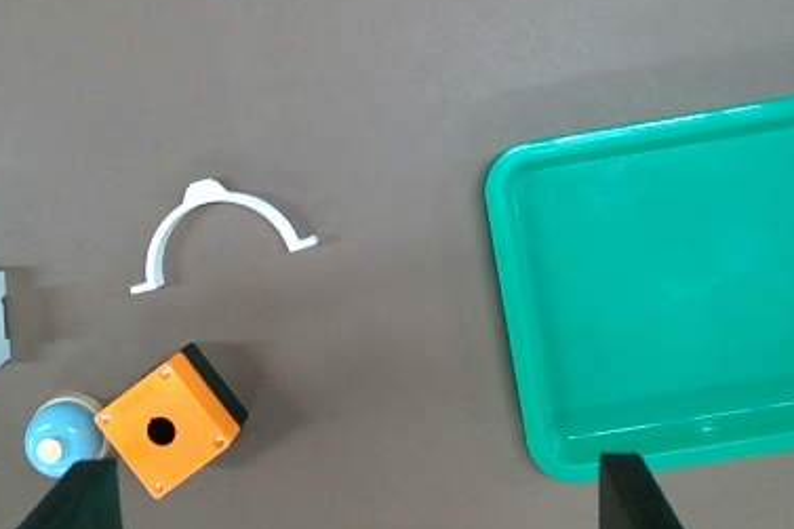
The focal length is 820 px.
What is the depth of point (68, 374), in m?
0.659
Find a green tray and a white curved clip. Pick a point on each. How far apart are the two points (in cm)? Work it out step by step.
Green tray: pixel (725, 281), depth ≈ 63.5 cm
White curved clip: pixel (205, 192), depth ≈ 63.3 cm
Offset across the image ≈ 41.1 cm
Depth offset = 63.5 - 63.3 = 0.2 cm
Distance = sqrt(offset across the image^2 + depth offset^2) = sqrt(41.1^2 + 0.2^2) = 41.1 cm
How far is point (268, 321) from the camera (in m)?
0.651
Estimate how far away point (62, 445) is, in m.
0.623
